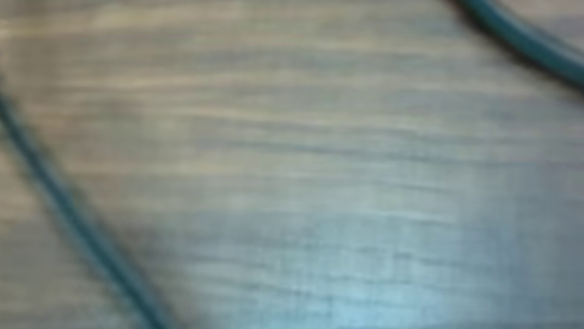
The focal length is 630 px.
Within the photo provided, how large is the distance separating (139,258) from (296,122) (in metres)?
0.043

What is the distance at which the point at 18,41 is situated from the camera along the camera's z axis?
149 millimetres

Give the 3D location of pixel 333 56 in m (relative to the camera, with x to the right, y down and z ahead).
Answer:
(0.008, -0.023, 0.137)

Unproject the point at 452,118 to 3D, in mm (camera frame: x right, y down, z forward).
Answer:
(30, -9, 128)

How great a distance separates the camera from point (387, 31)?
0.138 meters

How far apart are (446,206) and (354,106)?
2.7cm

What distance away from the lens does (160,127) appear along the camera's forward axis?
0.439 feet

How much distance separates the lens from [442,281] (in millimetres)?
115

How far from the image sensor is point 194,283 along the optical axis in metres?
0.119

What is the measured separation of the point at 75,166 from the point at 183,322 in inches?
1.70

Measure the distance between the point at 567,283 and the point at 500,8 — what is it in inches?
2.20

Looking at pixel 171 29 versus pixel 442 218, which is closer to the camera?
pixel 442 218

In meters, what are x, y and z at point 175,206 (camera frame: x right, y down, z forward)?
(-0.024, 0.009, 0.126)

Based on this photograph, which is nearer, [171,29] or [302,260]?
[302,260]

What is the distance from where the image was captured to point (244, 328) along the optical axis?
0.114m

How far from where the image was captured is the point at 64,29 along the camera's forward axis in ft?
0.487

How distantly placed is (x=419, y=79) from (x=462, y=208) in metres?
0.029

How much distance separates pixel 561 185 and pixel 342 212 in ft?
0.127

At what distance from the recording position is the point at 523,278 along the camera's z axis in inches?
4.49

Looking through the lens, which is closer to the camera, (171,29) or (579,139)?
(579,139)

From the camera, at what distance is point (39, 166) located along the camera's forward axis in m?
0.133
